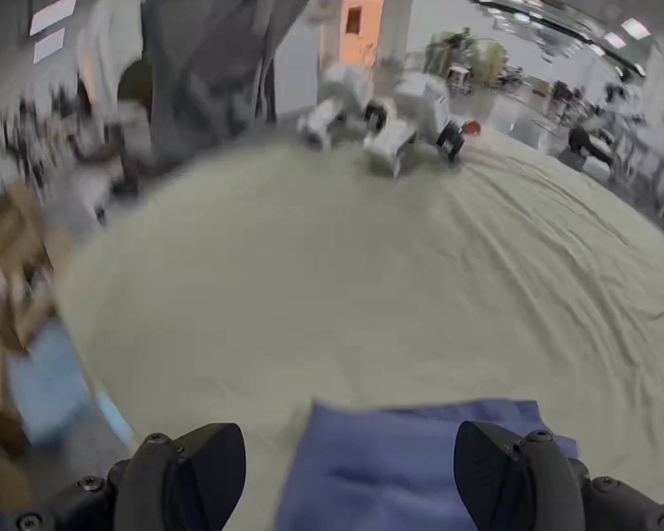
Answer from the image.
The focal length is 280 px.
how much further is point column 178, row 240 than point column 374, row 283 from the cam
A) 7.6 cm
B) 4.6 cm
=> A) 7.6 cm
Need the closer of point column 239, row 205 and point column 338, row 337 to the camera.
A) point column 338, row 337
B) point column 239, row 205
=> A) point column 338, row 337
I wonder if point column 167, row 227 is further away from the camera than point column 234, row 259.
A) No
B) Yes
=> B) Yes
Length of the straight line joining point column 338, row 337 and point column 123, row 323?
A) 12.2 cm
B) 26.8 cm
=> B) 26.8 cm
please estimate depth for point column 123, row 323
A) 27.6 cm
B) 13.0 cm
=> A) 27.6 cm
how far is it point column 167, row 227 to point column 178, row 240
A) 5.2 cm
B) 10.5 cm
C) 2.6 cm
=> A) 5.2 cm
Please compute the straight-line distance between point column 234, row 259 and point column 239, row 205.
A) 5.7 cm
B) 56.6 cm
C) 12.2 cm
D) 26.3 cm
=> C) 12.2 cm
